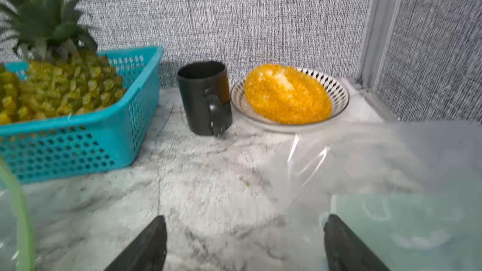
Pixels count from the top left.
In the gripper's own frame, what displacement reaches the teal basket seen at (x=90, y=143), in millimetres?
You'd move 195 millimetres left, 58 millimetres down and 146 millimetres forward.
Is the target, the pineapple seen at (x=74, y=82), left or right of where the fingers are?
left
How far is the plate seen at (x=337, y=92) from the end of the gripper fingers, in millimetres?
roughly 339 millimetres
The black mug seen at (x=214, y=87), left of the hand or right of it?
Looks like left.
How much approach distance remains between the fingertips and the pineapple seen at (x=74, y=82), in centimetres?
The pineapple seen at (x=74, y=82) is 16.5 centimetres ahead.
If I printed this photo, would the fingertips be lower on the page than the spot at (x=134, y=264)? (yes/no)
No.
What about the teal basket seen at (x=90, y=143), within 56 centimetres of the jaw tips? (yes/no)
yes
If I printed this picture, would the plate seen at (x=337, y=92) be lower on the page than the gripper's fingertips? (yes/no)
No.
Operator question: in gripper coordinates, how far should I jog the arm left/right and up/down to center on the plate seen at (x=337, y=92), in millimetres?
Aligning the claw with the plate seen at (x=337, y=92) in the gripper's own frame takes 166 millimetres right and 50 millimetres down.
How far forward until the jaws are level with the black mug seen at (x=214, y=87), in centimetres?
22.8 centimetres.
